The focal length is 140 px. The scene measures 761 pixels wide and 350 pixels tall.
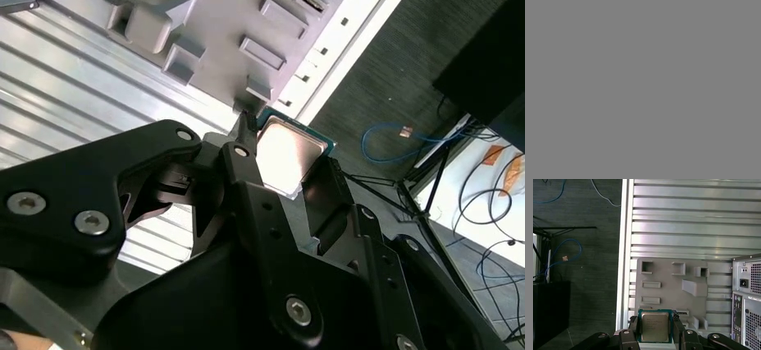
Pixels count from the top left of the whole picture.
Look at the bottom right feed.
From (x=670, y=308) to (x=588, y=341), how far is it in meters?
0.363

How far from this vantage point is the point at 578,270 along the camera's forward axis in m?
1.309

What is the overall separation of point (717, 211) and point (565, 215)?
137.4 cm

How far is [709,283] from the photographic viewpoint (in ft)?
1.441

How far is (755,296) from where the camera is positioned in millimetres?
339

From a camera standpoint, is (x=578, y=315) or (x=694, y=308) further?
(x=578, y=315)

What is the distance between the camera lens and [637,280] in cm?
43.6

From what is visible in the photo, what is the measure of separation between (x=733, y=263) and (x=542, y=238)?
146.9 centimetres

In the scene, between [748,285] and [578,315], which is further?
[578,315]

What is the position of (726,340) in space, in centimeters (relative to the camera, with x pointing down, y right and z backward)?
(5.3, 5.8, -10.1)

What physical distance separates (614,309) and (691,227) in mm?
1073

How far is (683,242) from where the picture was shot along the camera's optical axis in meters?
0.445

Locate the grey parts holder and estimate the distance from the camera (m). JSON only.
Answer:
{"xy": [672, 282], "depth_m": 0.434}

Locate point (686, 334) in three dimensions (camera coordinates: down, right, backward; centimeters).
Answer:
(5.2, 3.0, -10.6)

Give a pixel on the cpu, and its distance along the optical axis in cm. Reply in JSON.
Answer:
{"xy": [655, 326], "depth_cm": 15.0}

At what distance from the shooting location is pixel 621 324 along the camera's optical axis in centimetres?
44.1

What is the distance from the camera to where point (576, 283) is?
1303 millimetres

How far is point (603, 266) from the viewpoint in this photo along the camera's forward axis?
1.304 m

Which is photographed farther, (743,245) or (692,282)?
(743,245)
